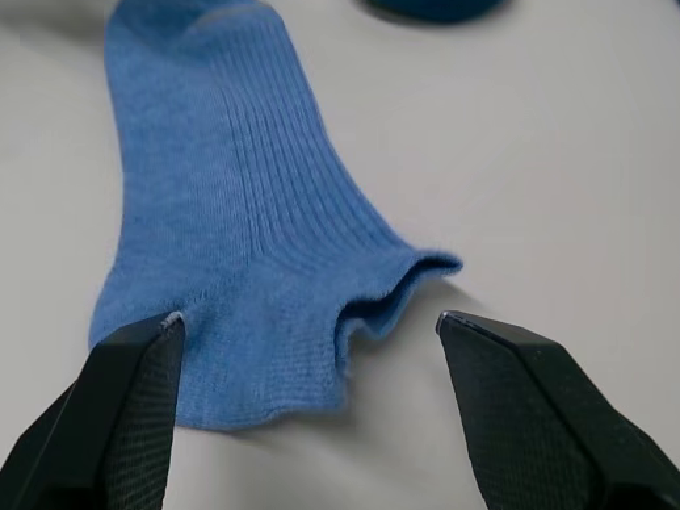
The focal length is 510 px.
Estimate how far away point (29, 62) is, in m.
0.245
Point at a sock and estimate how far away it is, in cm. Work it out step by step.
Pixel: (252, 237)
Endpoints: (100, 296), (323, 132)
Size in the image = sqrt((323 - 100)^2 + (296 - 132)^2) = 277 px
Real size: about 9.7 cm
Distance from the camera = focal length * real size / size in the image = 510 * 9.7 / 277 = 17.9 cm
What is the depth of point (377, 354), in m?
0.132
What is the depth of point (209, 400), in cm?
13.1
